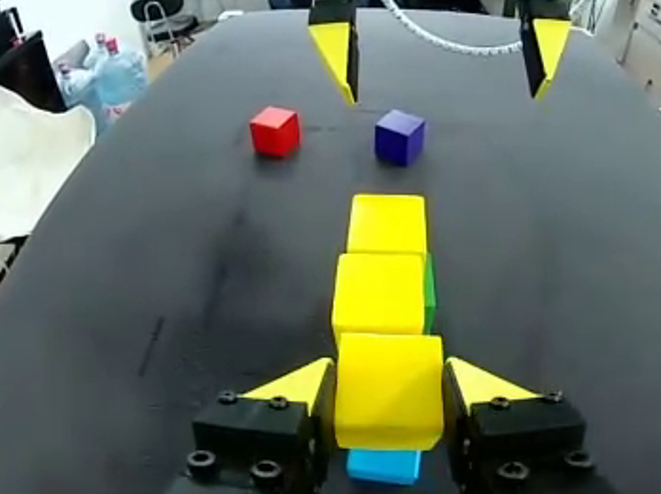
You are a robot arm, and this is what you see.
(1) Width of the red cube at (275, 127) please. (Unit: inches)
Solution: 1.7 inches.
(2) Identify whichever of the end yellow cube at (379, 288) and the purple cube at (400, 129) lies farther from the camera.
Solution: The purple cube.
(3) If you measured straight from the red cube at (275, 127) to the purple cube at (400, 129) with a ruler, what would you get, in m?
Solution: 0.101 metres.
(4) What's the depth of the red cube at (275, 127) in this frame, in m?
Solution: 0.311 metres.
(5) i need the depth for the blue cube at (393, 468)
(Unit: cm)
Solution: 14.1 centimetres.
